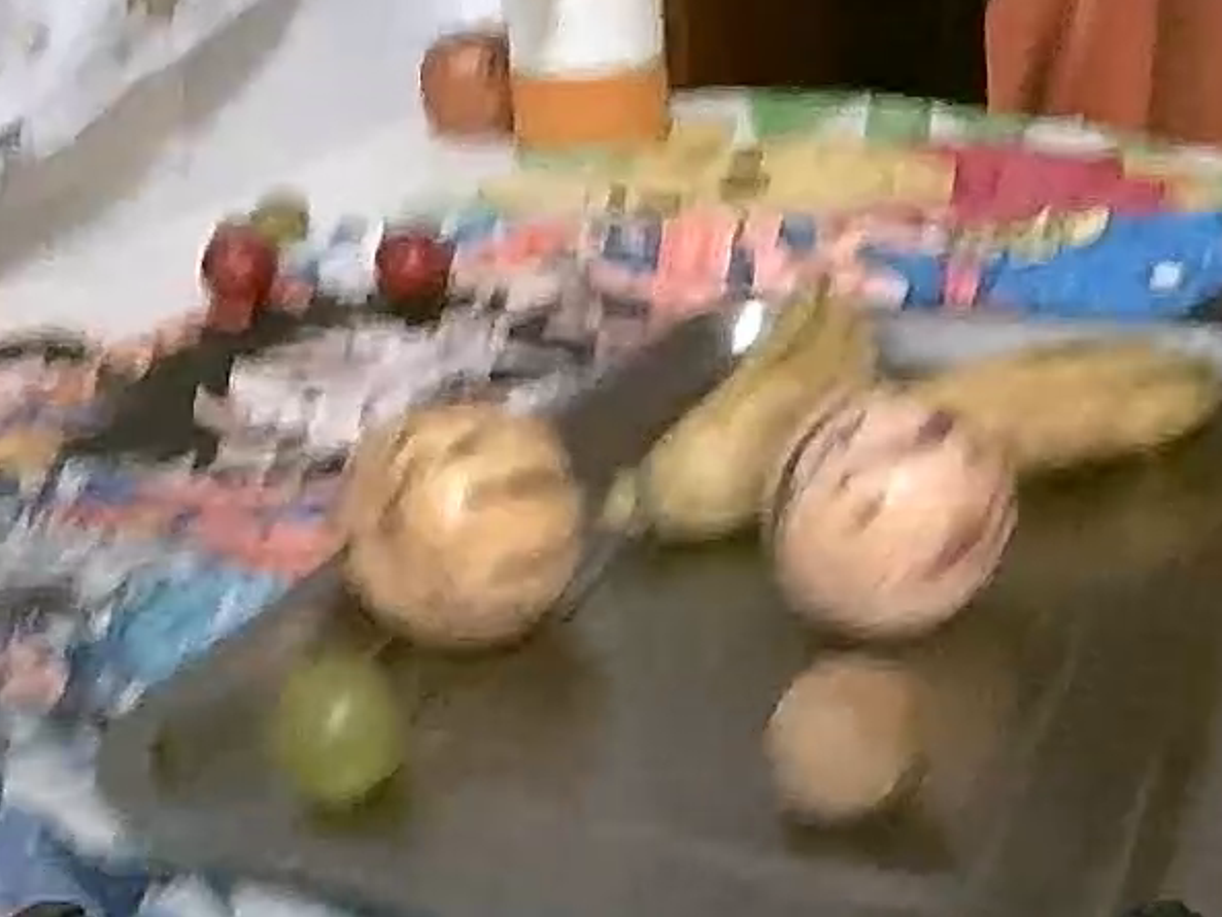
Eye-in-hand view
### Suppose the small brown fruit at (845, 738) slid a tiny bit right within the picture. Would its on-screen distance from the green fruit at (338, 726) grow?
yes

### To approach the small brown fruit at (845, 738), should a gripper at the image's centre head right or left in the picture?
right

